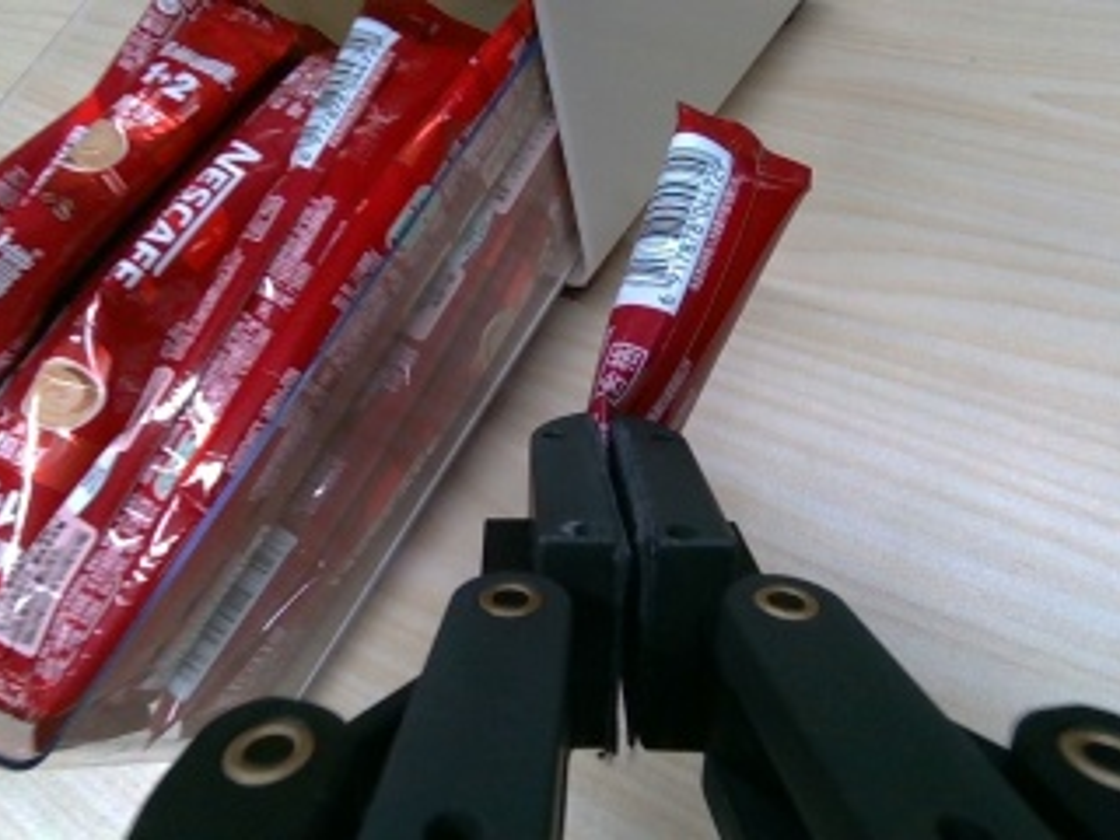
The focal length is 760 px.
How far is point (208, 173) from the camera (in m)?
0.155
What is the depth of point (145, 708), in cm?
12.6
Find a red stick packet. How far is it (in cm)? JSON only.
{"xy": [733, 187], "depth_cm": 10.8}
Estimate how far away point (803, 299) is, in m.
0.194
